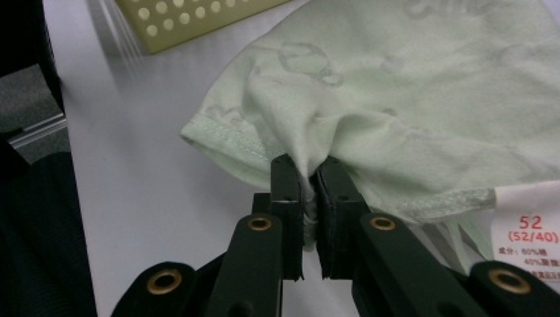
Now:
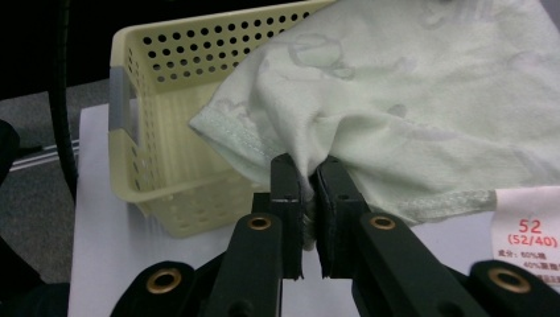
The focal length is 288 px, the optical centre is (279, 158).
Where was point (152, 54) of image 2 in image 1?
out of view
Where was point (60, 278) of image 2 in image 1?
[71, 237]
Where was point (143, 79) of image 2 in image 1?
out of view
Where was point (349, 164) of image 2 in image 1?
moved
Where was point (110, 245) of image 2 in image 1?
[92, 70]
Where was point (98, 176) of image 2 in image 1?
[69, 34]
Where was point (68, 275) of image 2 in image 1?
[78, 233]
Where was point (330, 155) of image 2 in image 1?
moved
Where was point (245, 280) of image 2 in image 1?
on the gripper
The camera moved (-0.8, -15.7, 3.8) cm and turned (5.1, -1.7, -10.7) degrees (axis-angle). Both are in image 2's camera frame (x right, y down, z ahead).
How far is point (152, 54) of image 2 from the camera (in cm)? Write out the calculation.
Same point in image 1: out of view, so can't triangulate
Estimated depth: about 31.2 cm
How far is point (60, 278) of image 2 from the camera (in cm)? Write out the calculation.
Same point in image 1: (71, 237)
Lens distortion: small
Corrected for the turn = (71, 237) rotated by (-5.1, 1.7, 10.7) degrees = (66, 223)
Parallax in y = 223 - 278 = -55 px
Pixels from centre = 223 - 158 = 65 px
Depth = (focal length * move down - pixels from centre * move ahead) / parallax = (288 * (-15.7) - 65 * 3.8) / (-55) = (-4521.6 - 247) / (-55) = -4768.6 / (-55) = 86.7 cm
